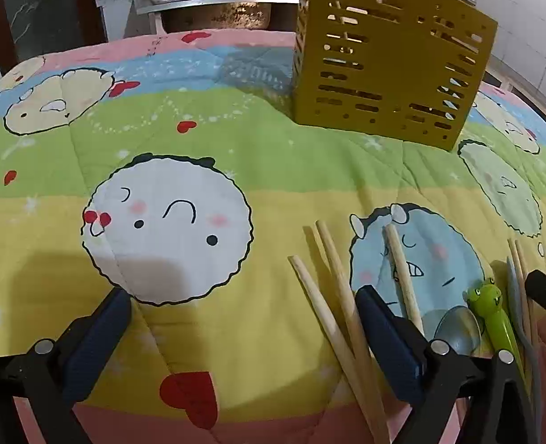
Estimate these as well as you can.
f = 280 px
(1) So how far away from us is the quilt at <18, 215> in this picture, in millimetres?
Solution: Around 117 mm.
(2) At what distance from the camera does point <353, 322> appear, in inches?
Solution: Around 4.4 in.
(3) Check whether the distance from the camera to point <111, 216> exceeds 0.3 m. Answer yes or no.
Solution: No.
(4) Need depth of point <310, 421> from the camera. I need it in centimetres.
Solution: Around 8.6 cm.
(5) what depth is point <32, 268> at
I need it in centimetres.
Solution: Around 10.3 cm.
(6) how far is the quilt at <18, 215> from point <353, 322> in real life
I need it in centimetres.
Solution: Around 19.9 cm.
